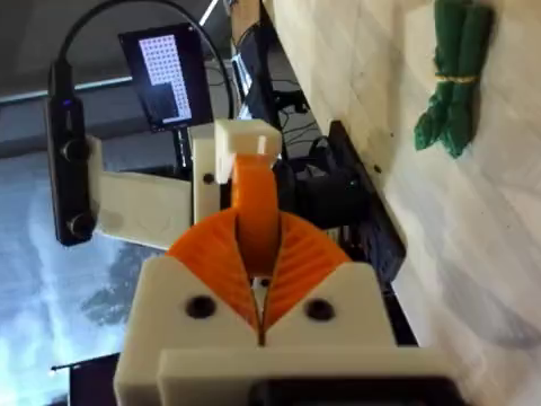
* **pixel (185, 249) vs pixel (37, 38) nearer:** pixel (185, 249)
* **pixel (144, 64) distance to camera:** 172 centimetres
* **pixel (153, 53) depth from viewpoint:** 170 centimetres
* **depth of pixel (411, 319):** 43 centimetres
